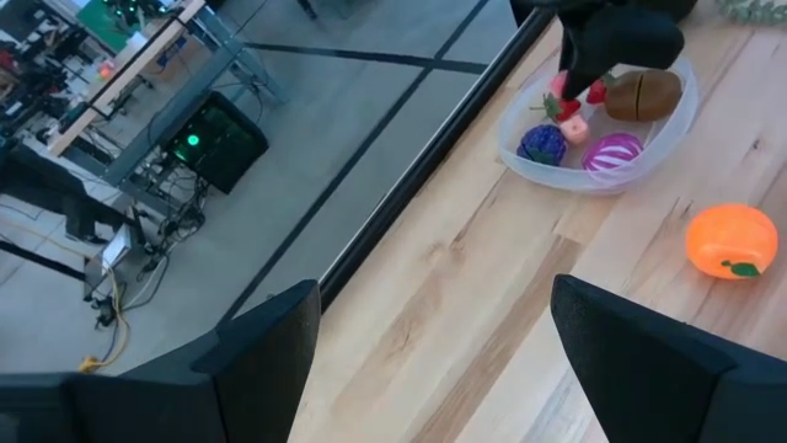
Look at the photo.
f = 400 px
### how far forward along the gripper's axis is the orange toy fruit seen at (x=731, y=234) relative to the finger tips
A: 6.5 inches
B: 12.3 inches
A

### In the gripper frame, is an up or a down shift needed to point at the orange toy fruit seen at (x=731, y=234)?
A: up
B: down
B

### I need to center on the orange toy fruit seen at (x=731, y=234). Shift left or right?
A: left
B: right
B

